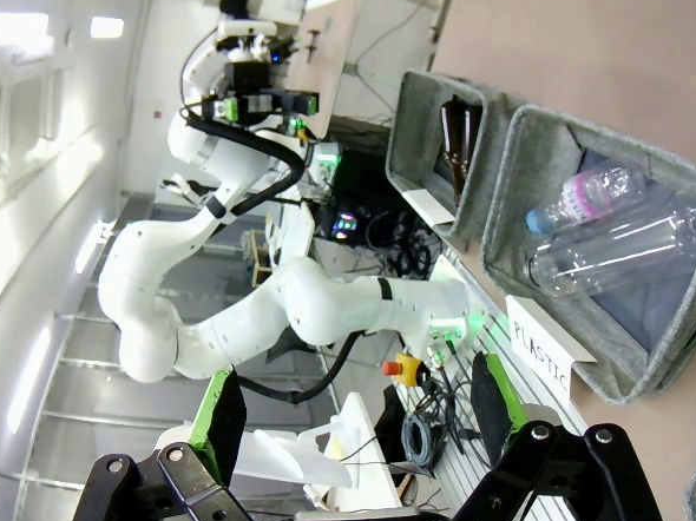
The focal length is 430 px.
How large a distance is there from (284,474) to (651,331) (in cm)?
86.3

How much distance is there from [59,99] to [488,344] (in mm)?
3644

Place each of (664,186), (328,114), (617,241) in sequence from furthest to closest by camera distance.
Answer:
(328,114)
(617,241)
(664,186)

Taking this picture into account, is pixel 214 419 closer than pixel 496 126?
Yes

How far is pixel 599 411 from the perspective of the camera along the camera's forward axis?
418 mm

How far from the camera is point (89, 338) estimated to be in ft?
10.627

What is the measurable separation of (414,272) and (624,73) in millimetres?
2343

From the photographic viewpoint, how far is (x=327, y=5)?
1901mm

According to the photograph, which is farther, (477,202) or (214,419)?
(477,202)

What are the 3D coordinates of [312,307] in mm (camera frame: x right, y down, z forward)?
(-66, 85, 785)

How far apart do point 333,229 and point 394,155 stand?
163.5cm

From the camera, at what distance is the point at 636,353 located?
37.7 cm

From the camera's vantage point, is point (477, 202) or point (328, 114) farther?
point (328, 114)

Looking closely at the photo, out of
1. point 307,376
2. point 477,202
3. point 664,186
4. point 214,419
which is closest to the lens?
point 214,419

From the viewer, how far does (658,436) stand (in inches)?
13.21

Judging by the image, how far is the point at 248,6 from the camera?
177.37 inches

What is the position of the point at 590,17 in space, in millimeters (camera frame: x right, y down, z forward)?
(331, -335, 456)

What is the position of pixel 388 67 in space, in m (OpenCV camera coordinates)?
(0.175, -0.821, 1.705)

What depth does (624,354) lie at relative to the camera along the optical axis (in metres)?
0.388

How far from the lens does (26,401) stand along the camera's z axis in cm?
243.2

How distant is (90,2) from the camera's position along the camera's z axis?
2.908m

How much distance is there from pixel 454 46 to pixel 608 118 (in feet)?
1.452

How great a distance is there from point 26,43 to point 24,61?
0.135 meters
